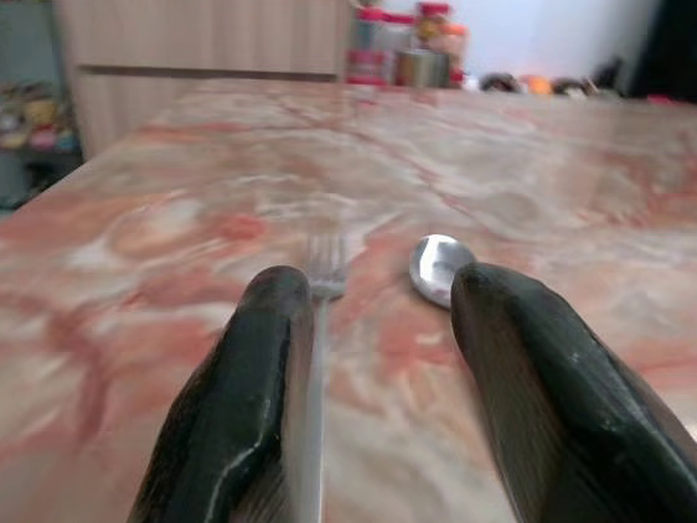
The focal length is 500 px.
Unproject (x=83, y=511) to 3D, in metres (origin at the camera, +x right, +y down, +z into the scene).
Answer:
(-0.081, 0.076, 0.152)

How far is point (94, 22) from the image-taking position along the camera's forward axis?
3.048 ft

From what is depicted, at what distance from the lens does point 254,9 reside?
36.45 inches

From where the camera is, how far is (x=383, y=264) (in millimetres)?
300

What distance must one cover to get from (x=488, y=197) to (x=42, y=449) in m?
0.346

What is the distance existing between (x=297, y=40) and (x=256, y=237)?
757 millimetres

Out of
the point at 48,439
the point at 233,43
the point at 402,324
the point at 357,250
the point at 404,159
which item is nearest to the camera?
the point at 48,439

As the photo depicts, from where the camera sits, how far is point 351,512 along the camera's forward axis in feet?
0.519

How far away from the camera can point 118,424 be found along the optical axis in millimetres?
182

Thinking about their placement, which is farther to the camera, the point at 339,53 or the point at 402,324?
the point at 339,53

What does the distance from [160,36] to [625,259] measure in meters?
0.930

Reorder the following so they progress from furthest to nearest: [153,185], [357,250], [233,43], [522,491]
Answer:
1. [233,43]
2. [153,185]
3. [357,250]
4. [522,491]

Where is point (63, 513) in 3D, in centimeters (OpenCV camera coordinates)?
(-8.6, 7.6, 15.1)

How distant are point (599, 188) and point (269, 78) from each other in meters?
0.730

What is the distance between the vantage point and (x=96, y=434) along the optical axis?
0.178m

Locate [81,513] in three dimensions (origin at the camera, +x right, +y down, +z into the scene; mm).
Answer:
(-81, 77, 151)

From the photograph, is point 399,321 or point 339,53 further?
point 339,53

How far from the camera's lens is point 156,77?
0.986 metres

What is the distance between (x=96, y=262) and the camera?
0.924 feet

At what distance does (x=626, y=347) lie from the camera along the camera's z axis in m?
0.243

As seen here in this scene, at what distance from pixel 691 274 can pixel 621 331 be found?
99mm

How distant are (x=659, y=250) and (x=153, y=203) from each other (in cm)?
35.2
